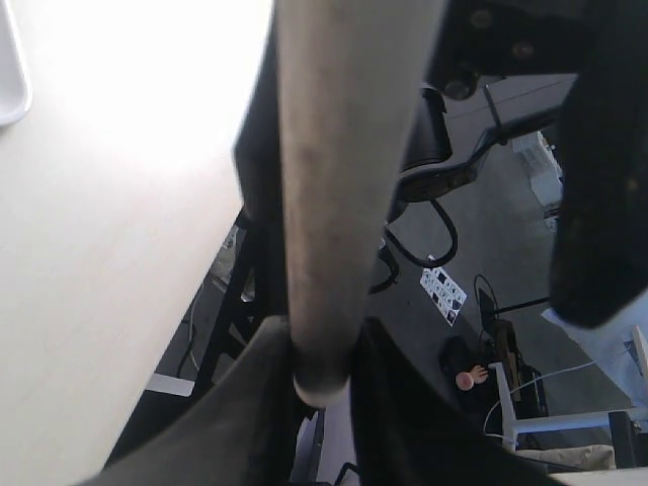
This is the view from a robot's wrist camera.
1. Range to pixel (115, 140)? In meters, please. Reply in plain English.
Pixel (115, 140) sits 0.385 m from the camera.
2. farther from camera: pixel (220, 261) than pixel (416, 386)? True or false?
True.
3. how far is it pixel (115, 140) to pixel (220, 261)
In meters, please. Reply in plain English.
The vector from pixel (115, 140) to pixel (220, 261) has a length of 0.171 m.
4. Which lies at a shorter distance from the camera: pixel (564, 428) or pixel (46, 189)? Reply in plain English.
Of pixel (564, 428) and pixel (46, 189), the shallower in depth is pixel (46, 189).
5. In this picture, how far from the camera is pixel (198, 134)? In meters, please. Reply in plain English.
The z-distance from the camera to pixel (198, 134) is 0.457 m.
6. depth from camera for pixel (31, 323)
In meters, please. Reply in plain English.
Looking through the camera, pixel (31, 323) is about 0.298 m away.
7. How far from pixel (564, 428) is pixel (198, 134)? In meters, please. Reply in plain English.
Pixel (564, 428) lies at a distance from pixel (198, 134) of about 2.072 m.
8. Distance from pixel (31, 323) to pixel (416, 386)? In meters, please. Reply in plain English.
The 3D distance between pixel (416, 386) and pixel (31, 323) comes to 0.285 m.
